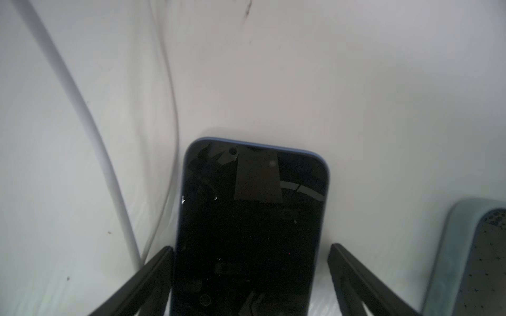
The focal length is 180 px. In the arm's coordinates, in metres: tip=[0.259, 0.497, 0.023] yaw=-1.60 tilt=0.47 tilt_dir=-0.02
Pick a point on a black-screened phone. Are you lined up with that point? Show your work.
Black-screened phone: at (252, 219)
Going straight down, the gripper lands at: (251, 255)
Error right in the picture ≈ -0.001 m
Error up in the picture ≈ 0.020 m
Picture right, in the arm's axes = (cos(yaw), sin(yaw)) = (cos(-1.60), sin(-1.60)) = (-0.029, -1.000)
Picture up, in the arm's axes = (-sin(yaw), cos(yaw)) = (1.000, -0.029)
Move = error right × picture right + error up × picture up = -0.001 × (-0.029, -1.000) + 0.020 × (1.000, -0.029) = (0.020, 0.000) m
New position = tip + move = (0.259, 0.497) + (0.020, 0.000) = (0.279, 0.497) m
Length of the move = √(0.020² + 0.000²) = 0.02000 m
Lined up (within 0.02 m)? 0.02000 ≥ 0.02, so no
